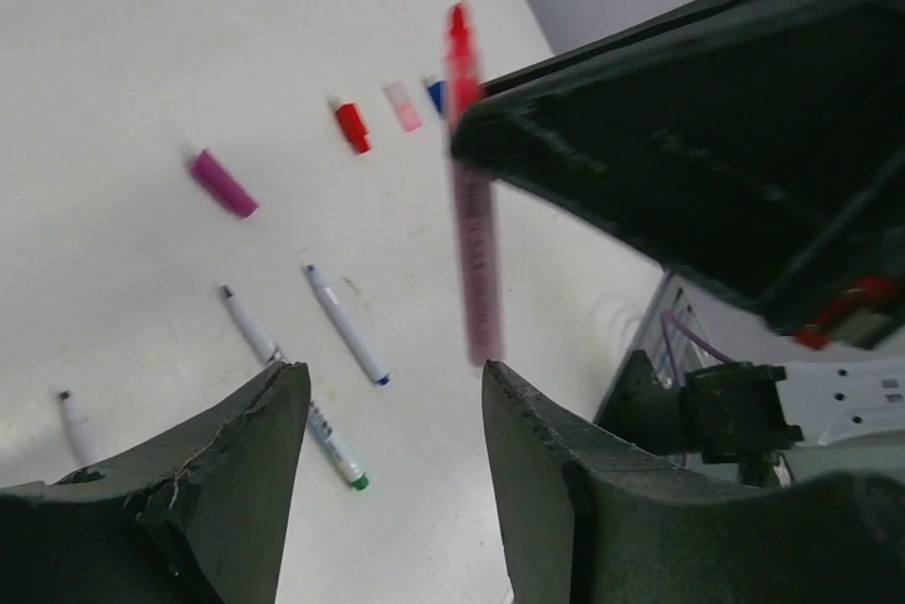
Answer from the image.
Turn this photo upside down. Is the gripper then to the left or right of the magenta cap @ [210, 173]? Return JSON.

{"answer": "left"}

Suppose I mirror this picture across its vertical axis. Would the magenta cap @ [210, 173] then appear on the right or left? Return JSON.

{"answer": "right"}

